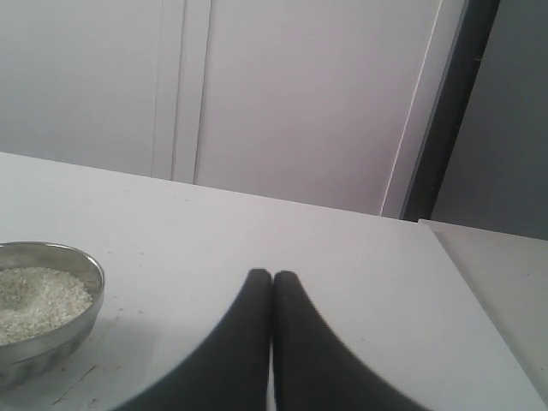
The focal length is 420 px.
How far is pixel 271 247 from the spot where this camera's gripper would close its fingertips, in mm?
482

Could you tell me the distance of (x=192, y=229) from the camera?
2.005 feet

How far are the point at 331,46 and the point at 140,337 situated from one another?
79.5 centimetres

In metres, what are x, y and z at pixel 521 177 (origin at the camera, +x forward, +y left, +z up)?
(0.938, -0.545, 0.021)

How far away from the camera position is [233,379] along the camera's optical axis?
6.4cm

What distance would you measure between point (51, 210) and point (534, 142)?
3.032ft

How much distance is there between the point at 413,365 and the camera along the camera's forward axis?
1.388 ft

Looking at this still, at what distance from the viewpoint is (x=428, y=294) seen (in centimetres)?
54.9

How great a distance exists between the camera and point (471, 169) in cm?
104.0

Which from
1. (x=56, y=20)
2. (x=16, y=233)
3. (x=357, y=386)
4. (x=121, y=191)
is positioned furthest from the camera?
(x=56, y=20)

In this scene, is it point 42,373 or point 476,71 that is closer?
point 42,373

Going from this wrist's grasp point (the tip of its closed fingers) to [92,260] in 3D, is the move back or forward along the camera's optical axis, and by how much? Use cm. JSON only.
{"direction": "forward", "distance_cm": 27.8}

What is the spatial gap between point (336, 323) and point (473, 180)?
0.726m

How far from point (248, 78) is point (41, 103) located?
507mm

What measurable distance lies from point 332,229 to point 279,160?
1.428 feet

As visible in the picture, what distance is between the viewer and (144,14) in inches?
37.70

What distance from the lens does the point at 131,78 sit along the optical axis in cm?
101.0

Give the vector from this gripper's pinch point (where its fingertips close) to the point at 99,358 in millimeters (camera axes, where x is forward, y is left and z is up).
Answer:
(255, 152, -119)

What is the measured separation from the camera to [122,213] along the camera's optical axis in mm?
612

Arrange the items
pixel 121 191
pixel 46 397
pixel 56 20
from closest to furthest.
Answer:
1. pixel 46 397
2. pixel 121 191
3. pixel 56 20

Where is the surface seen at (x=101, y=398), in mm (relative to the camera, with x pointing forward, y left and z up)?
(337, 136, -167)

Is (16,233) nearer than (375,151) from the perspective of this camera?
Yes

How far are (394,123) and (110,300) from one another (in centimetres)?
82.9

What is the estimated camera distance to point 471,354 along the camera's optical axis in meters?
0.449

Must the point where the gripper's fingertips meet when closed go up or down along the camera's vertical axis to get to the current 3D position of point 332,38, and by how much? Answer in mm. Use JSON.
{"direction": "up", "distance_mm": 377}

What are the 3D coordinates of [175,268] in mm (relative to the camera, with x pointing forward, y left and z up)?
(517, 119, -99)

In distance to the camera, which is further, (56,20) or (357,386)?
(56,20)
